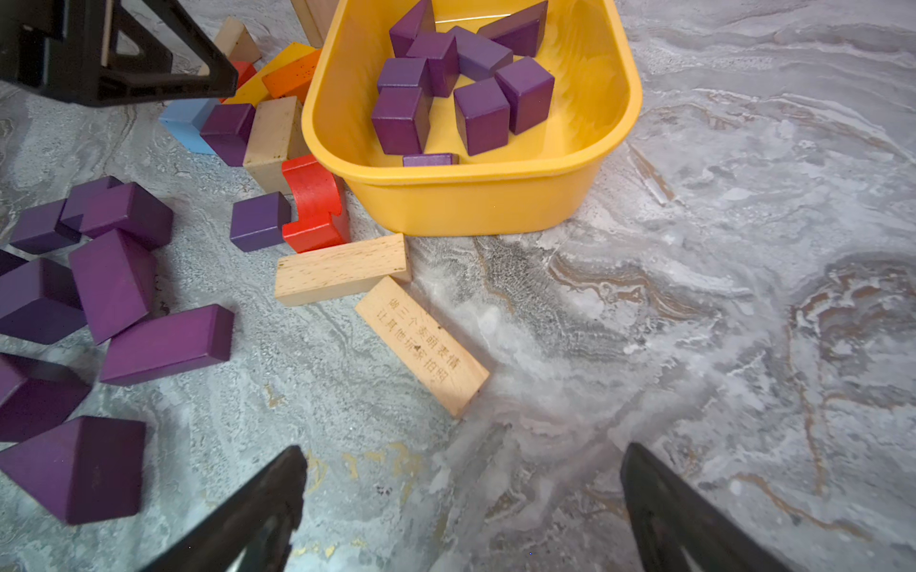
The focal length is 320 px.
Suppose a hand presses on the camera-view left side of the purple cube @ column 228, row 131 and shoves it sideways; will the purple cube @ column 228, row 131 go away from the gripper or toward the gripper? toward the gripper
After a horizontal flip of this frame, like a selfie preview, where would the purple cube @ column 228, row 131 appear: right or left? right
